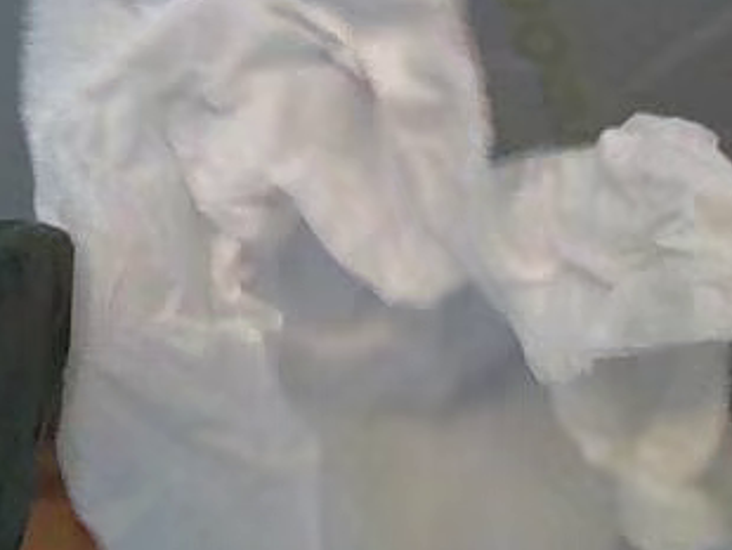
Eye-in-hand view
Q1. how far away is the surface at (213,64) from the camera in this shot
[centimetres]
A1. Somewhere near 9.7 centimetres.

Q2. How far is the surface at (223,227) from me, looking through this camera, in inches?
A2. Close to 3.8 inches.

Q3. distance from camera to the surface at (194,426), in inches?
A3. 3.9 inches or so.

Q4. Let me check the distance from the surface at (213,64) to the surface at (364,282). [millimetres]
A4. 27 millimetres

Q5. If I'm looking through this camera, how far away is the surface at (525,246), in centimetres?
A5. Its depth is about 8.4 centimetres.

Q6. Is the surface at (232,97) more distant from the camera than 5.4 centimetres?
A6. yes

